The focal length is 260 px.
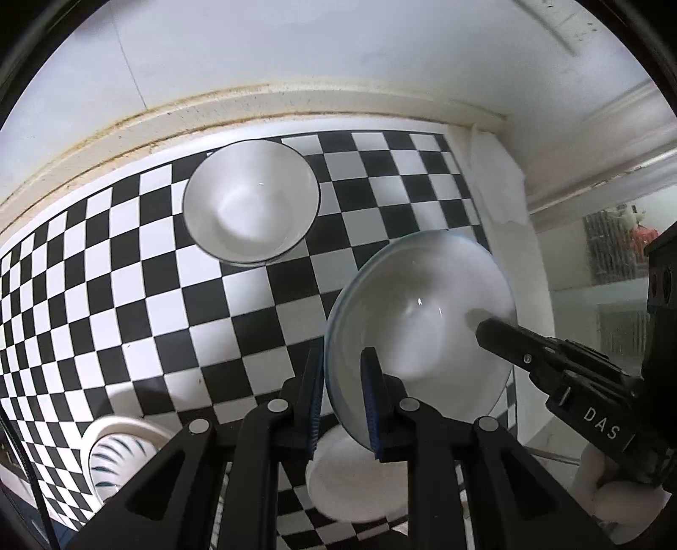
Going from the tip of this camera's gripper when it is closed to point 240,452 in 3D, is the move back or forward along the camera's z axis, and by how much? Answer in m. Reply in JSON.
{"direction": "back", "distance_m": 0.077}

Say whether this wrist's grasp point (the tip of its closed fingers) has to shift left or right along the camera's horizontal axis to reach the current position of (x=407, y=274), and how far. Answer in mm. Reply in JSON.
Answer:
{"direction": "right", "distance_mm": 41}

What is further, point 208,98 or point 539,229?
point 539,229

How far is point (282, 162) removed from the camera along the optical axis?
0.211 meters

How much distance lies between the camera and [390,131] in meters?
0.300

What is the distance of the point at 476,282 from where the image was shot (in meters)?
0.145

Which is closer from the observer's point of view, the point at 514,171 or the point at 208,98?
the point at 208,98

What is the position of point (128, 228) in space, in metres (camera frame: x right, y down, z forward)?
(-0.229, -0.062, 0.206)

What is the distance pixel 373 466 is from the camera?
0.237 m

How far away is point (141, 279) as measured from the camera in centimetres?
20.6

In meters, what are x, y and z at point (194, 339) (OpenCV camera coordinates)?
(-0.138, 0.051, 0.215)

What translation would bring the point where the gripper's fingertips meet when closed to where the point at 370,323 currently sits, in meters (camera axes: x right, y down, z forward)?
(0.018, -0.012, 0.023)

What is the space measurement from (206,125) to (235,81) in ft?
0.219

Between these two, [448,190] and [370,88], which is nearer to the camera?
[370,88]

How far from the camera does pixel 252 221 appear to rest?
24.0 cm

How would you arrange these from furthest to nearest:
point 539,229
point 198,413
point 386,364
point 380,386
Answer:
point 539,229, point 198,413, point 386,364, point 380,386

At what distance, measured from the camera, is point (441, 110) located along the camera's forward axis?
0.308 meters

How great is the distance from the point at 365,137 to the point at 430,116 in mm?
132

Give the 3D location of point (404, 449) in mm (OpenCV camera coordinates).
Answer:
(19, 49, 64)

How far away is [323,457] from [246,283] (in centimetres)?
19.3

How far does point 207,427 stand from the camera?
2.44 inches

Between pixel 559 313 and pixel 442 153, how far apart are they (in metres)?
0.425

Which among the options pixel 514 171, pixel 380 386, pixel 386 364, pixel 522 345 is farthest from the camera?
pixel 514 171

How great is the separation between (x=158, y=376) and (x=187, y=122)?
0.931 feet

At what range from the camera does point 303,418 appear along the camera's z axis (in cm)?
7.2

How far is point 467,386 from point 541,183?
1.393ft

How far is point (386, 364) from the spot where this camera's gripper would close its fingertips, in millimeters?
43
